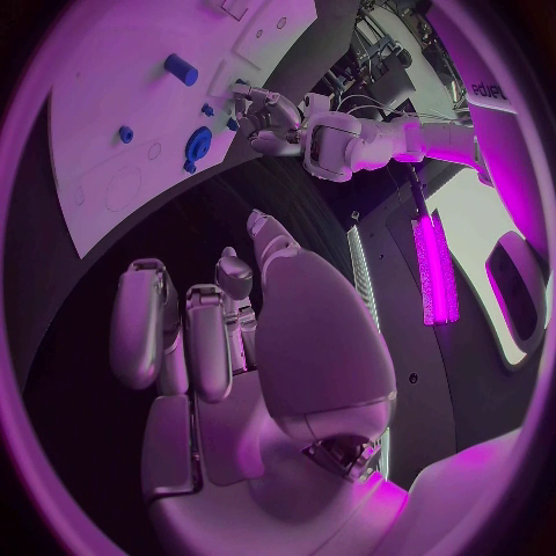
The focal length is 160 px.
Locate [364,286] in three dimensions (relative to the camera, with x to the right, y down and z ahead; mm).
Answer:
(1208, 98, 1882)

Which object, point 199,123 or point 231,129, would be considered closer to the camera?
point 199,123

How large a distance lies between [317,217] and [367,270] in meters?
0.940

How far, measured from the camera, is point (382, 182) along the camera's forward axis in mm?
2426

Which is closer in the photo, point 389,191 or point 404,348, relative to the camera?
point 404,348

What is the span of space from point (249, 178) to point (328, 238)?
4.106 ft

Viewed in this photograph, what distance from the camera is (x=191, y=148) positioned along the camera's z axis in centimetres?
22.2

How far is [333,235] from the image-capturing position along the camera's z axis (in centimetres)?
218.6

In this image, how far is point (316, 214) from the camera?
198.2 cm

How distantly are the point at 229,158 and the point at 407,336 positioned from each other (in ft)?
5.518

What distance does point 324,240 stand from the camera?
175.5cm

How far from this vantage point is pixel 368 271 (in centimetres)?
195.8

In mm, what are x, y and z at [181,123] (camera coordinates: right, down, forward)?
(-140, -187, 168)

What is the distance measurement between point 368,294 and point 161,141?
2108 mm

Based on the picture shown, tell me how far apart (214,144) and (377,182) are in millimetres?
3317

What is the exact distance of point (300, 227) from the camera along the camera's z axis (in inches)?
53.02

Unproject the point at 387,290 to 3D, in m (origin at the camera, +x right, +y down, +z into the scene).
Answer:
(1.320, 0.118, 1.533)

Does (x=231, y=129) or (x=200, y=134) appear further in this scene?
(x=231, y=129)

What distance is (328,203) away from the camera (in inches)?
113.60

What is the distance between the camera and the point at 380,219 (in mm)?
2328

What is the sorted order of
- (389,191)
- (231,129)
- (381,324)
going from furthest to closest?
1. (389,191)
2. (381,324)
3. (231,129)

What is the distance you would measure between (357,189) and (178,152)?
3273 mm

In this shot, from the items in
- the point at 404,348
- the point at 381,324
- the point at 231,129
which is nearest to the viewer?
the point at 231,129
